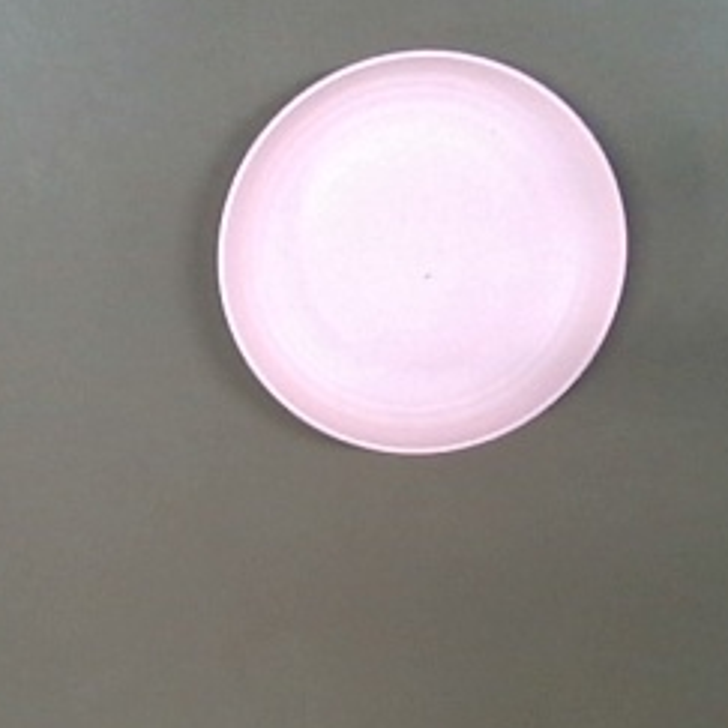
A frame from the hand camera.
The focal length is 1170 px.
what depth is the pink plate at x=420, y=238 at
~23.1 in.
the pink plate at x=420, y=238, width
~7.8 in.
